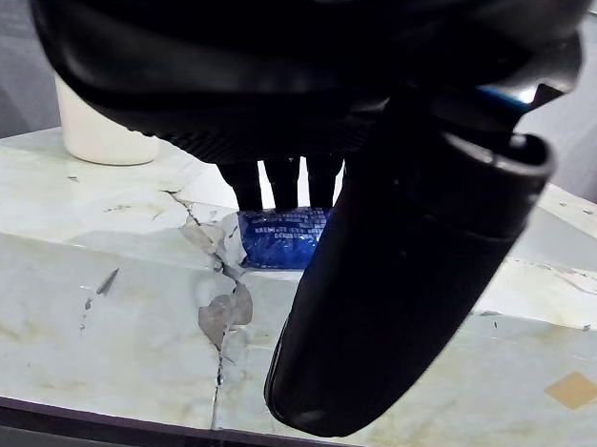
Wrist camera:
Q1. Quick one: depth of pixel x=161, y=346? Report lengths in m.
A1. 0.167

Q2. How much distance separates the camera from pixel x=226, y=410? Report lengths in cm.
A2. 18.8

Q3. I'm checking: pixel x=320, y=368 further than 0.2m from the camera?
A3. No

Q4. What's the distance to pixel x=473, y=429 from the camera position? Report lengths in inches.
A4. 7.8

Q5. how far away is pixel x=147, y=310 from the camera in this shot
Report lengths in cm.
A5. 15.3

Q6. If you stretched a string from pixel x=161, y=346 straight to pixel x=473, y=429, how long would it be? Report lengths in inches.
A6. 8.7

